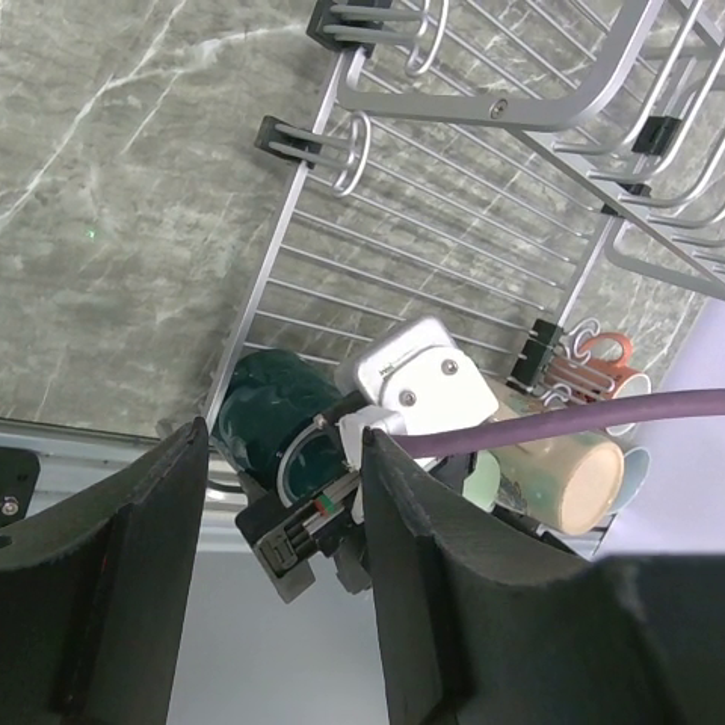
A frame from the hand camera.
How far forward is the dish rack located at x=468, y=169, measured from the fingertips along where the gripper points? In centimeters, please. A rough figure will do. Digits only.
36

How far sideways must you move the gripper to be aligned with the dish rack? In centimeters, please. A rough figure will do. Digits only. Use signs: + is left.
-14

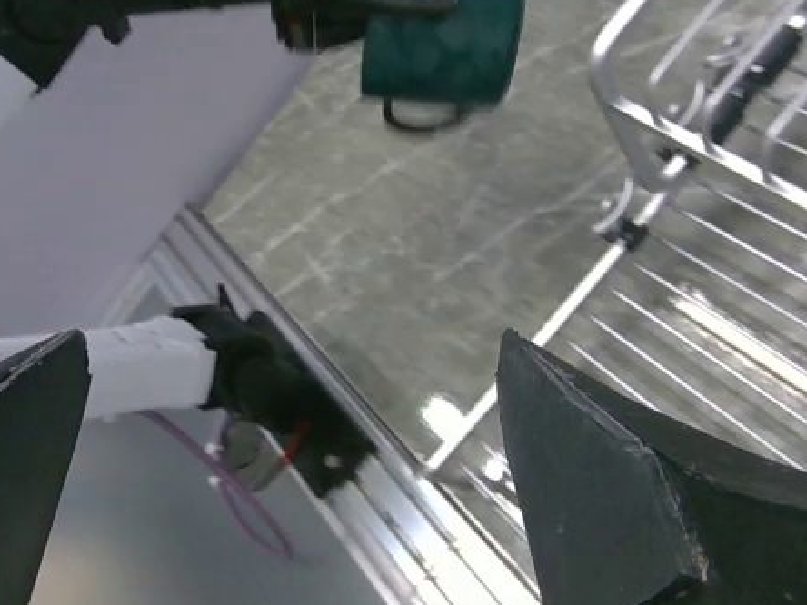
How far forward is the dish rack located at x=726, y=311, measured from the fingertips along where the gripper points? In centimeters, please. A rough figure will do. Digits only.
21

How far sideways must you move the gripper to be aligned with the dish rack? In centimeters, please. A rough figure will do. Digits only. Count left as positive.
-29

